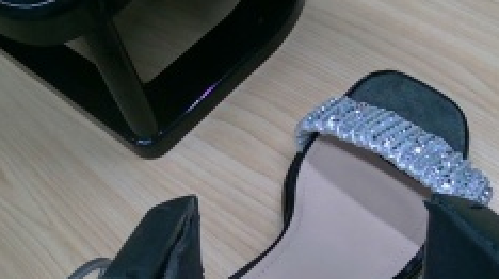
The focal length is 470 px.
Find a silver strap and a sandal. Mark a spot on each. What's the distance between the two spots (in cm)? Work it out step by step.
Silver strap: at (344, 118), depth ≈ 22.9 cm
Sandal: at (342, 260), depth ≈ 20.8 cm
Gap across the image ≈ 6.8 cm
Depth gap = 22.9 - 20.8 = 2.1 cm
Total distance = √(gap across the image² + depth gap²) = √(6.8² + 2.1²) = 7.1 cm
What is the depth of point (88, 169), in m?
0.272
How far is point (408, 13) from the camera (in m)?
0.315
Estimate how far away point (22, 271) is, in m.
0.243
